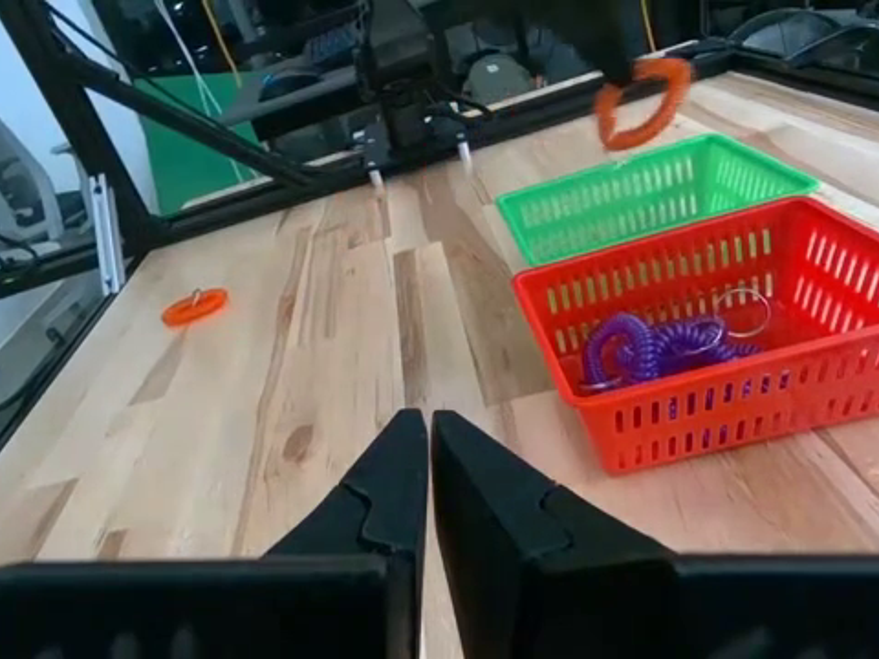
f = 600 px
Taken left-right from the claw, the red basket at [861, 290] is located 210 millimeters right.
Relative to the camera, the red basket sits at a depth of 265 millimeters.
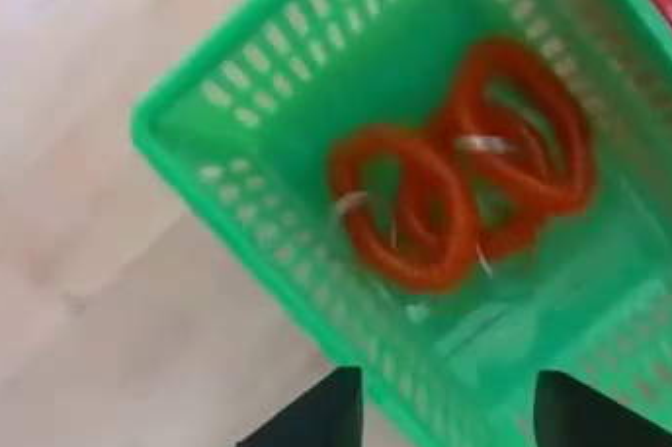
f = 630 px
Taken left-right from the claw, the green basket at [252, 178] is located 54 millimeters left.
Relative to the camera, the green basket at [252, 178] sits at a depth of 184 millimeters.
